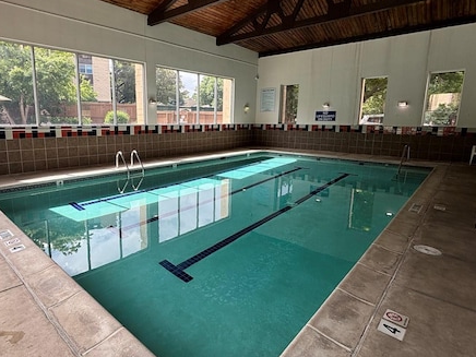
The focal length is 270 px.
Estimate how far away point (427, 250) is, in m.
2.279
